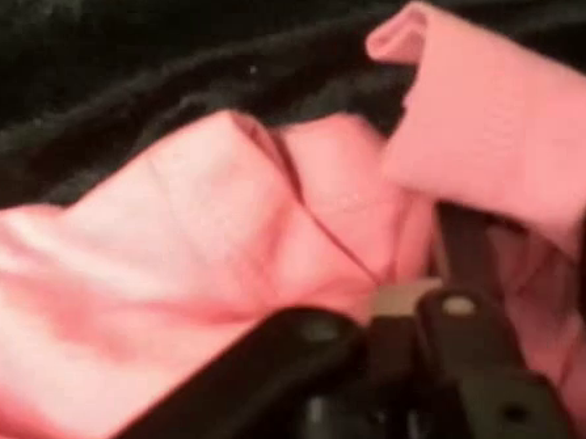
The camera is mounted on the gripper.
What's the range from the camera to the spot at pixel (214, 190)? (in centimetres) Format: JSON
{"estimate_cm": 17.3}
What's the distance to the crumpled pink cloth located at (134, 248) from the camera position? (in centimetres) Format: JSON
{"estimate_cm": 17.6}
What's farther from the viewpoint: the spot at pixel (199, 100) or the spot at pixel (313, 349)? Format: JSON
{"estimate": "spot at pixel (199, 100)"}
How far is the spot at pixel (362, 157) from me, looking through this camera? (in centimetres) Format: JSON
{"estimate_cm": 17.6}
depth from camera for the spot at pixel (203, 236)
(in centimetres) Format: JSON
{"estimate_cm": 17.2}
What distance separates the spot at pixel (447, 237) from the camera? (in centimetres) Format: JSON
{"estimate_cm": 15.7}
